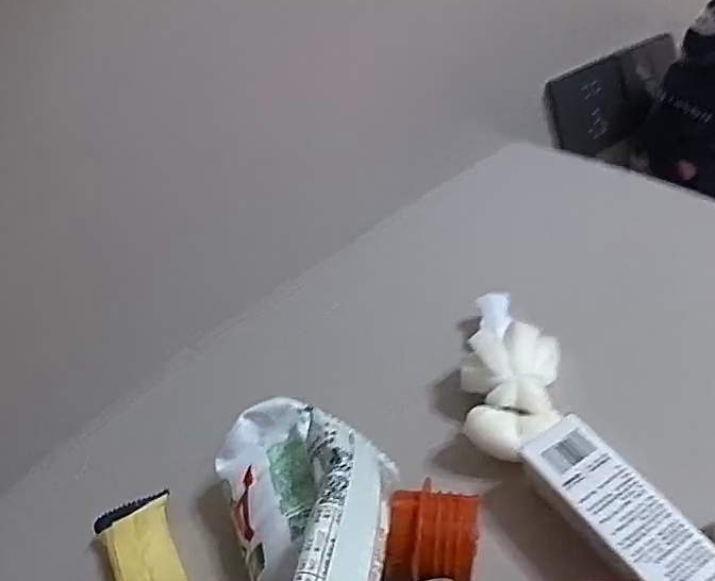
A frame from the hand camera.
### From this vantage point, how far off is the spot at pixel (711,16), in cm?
46.2 centimetres

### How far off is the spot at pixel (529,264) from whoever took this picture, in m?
0.385 metres

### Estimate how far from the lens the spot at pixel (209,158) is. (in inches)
16.4 inches

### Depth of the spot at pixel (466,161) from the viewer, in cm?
51.4 centimetres

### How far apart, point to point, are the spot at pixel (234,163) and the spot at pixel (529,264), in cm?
20.1 centimetres

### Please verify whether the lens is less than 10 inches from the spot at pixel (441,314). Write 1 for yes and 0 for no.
0

